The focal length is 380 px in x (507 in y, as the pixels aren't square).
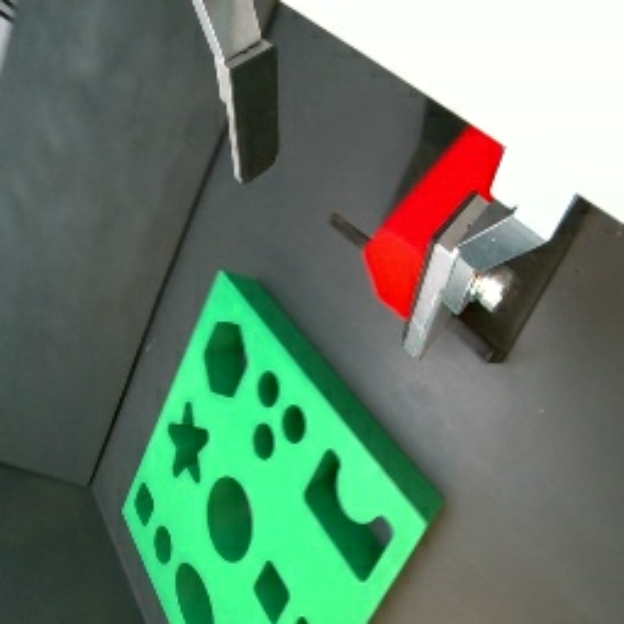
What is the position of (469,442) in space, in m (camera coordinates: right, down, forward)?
(0.117, 0.068, 0.270)

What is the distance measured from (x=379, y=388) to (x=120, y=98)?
34.0 centimetres

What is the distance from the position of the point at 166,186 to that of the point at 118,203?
55 mm

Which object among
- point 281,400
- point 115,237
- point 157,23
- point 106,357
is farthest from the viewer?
point 106,357

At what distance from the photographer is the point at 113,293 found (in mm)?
449

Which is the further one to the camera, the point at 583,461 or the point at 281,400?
the point at 281,400

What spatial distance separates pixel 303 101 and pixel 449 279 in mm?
306

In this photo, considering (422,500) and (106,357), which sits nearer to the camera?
(422,500)

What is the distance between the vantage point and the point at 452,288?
106 millimetres

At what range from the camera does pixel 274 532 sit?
295 mm

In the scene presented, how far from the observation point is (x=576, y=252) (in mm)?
243

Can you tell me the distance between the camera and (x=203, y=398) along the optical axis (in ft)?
1.134

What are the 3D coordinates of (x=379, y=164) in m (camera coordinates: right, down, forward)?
(0.063, -0.095, 0.322)

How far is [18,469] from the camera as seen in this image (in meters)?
0.492

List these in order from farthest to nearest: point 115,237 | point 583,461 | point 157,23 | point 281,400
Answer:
1. point 115,237
2. point 157,23
3. point 281,400
4. point 583,461

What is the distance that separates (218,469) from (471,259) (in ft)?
0.928

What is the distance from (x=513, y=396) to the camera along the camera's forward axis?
0.845 feet

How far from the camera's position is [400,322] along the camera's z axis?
30.3 cm

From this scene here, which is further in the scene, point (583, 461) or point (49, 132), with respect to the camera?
point (49, 132)

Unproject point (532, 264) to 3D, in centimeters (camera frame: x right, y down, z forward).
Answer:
(15.0, -2.5, 25.0)

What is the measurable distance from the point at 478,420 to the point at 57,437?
49.8 centimetres

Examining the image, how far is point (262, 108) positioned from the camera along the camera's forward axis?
0.155m

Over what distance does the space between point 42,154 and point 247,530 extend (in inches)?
14.05
